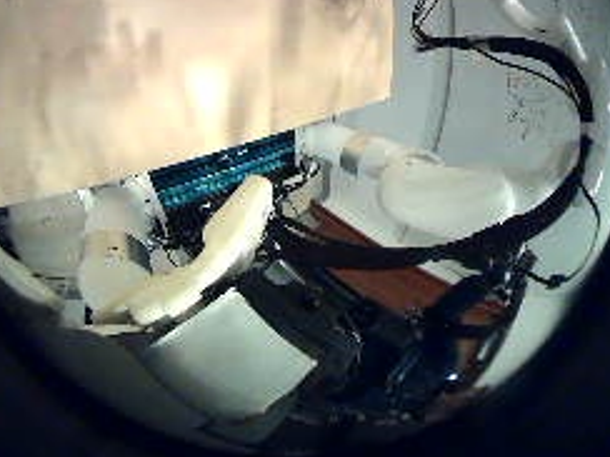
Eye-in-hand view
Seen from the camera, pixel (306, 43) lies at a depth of 224 mm.
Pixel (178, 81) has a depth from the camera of 159 mm.
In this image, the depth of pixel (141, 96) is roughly 145 mm.
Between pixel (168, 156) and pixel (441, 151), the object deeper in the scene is pixel (441, 151).
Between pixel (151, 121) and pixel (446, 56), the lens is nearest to pixel (151, 121).
